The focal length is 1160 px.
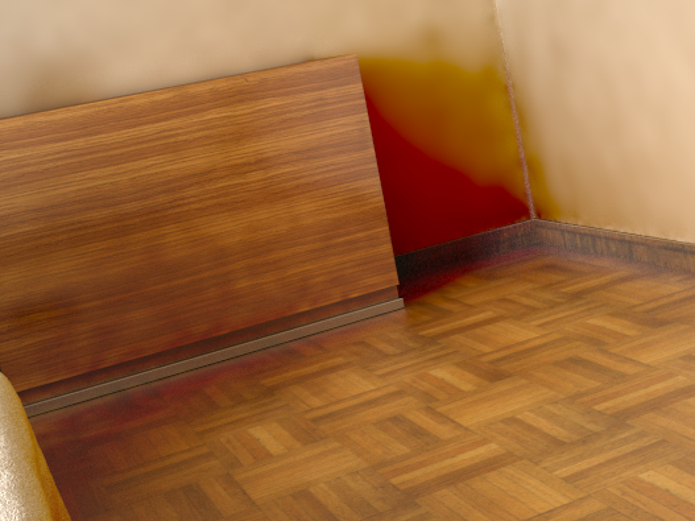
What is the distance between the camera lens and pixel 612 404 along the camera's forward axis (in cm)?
278

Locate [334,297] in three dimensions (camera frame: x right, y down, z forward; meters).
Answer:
(-0.04, 0.12, 4.03)

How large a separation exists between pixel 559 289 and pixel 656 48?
2.85ft

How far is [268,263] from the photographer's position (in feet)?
12.9

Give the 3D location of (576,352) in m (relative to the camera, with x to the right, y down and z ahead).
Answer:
(0.63, 0.25, 3.22)

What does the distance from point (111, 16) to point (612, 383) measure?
7.29ft

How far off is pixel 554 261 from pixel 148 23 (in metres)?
1.72

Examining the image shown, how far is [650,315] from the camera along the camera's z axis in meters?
3.41

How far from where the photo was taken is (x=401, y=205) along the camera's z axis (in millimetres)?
4549

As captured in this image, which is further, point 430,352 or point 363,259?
point 363,259

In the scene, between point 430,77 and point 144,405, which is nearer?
point 144,405

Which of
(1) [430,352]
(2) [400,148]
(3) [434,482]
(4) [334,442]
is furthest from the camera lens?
(2) [400,148]

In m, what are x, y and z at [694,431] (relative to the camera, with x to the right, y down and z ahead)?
(0.74, 0.36, 2.51)

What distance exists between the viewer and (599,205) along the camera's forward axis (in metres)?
4.24

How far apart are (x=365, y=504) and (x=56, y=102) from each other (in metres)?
2.13

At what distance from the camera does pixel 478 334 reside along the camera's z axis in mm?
3604

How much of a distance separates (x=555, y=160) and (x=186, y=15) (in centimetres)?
150

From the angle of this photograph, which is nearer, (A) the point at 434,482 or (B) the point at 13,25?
(A) the point at 434,482

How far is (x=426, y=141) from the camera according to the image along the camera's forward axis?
14.9 ft

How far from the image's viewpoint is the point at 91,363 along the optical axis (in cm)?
378

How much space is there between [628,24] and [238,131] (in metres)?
1.34

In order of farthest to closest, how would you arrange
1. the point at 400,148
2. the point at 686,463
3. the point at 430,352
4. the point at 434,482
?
the point at 400,148
the point at 430,352
the point at 434,482
the point at 686,463

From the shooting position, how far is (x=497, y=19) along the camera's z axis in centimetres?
460
